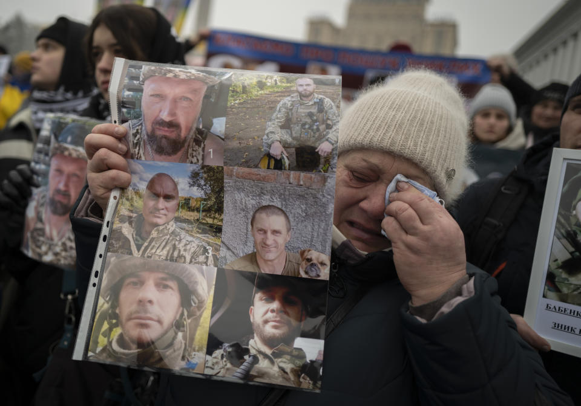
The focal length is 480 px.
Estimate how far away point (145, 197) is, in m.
0.476
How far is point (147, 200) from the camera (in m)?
0.475
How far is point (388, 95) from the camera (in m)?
0.586
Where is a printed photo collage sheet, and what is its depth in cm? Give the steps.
Pixel: (218, 225)
Edges: (201, 377), (235, 70)
Size in the image = sqrt((235 - 201)^2 + (377 - 70)^2) = 309 px
Physical size ≈ 29.7 cm
Depth = focal length * physical size / size in the image = 480 * 29.7 / 309 = 46.1 cm
